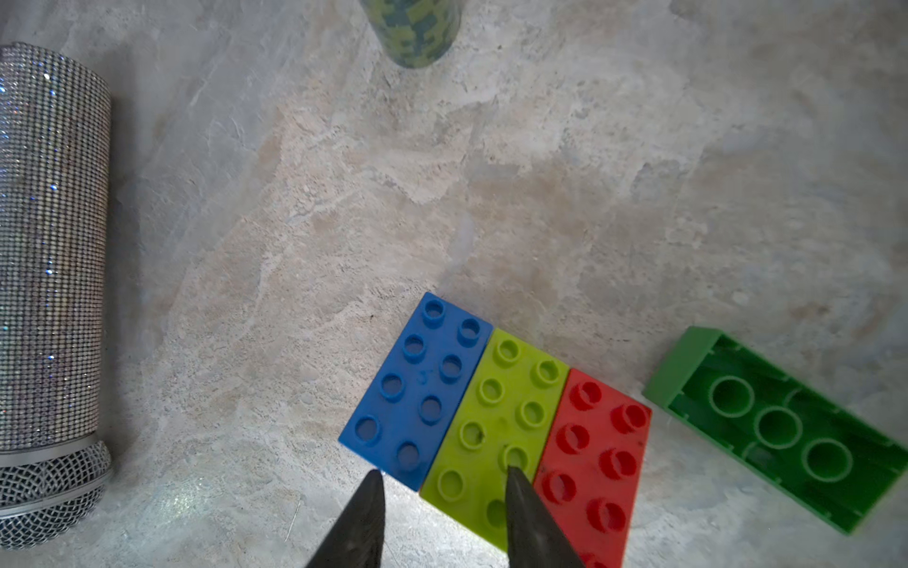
Prompt: how much up/down does the arm need to go, in the gripper frame, to face the upturned dark green brick at (x=776, y=429) straight on
(Unit: m)
Response: up: 0.008

Prompt: sideways offset the upturned dark green brick at (x=776, y=429) vs gripper
(Unit: m)
Response: right: 0.107

Prompt: Is the fingertip distance to the joined block at (x=490, y=433) shorter than 0.01m? Answer yes or no.
Response: No

Prompt: Along the approach direction, how far must the gripper still advance to reach the upturned dark green brick at (x=776, y=429) in m? Leave out the unit.
Response: 0.012

